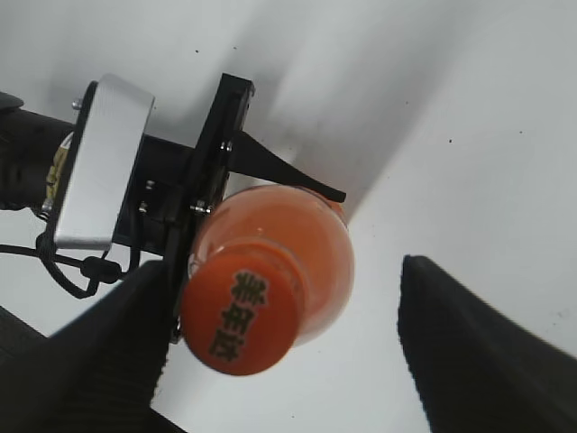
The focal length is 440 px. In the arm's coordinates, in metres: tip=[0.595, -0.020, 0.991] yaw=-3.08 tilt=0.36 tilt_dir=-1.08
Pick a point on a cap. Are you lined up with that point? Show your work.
Cap: pixel (242, 309)
Going straight down, the gripper lands at: (286, 292)
Gap right in the image ≈ -0.007 m
Gap up in the image ≈ 0.002 m
Image right, in the arm's axes = (cos(yaw), sin(yaw)) = (cos(-3.08), sin(-3.08)) = (-0.998, -0.062)
Image up, in the arm's axes = (-sin(yaw), cos(yaw)) = (0.062, -0.998)
Move = gap right * image right + gap up * image up = -0.007 * (-0.998, -0.062) + 0.002 * (0.062, -0.998) = (0.007, -0.002) m
Goal = tip + move = (0.595, -0.020) + (0.007, -0.002) = (0.602, -0.022) m
Length of the move = sqrt(0.007^2 + (-0.002)^2) = 0.007 m
Lined up (within 0.02 m)? 0.007 < 0.02, so yes
